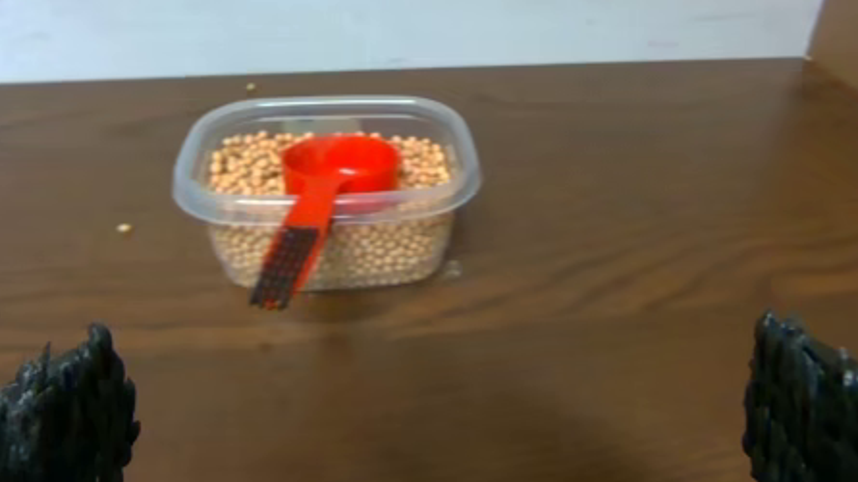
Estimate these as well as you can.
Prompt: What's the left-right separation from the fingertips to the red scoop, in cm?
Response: About 4.3 cm left.

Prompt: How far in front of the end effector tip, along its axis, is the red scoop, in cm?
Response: 25.2 cm from the fingertips.

